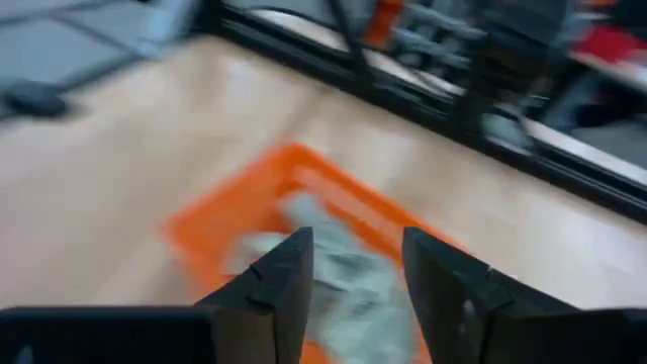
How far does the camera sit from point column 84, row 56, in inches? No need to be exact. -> 12 in.
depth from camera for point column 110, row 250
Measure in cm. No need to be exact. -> 20 cm.
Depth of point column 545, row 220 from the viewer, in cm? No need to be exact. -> 35 cm.
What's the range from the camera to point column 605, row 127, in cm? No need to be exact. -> 209 cm.
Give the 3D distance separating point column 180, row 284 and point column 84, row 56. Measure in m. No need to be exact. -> 0.27 m.
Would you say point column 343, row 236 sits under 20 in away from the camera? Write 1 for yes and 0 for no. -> 1
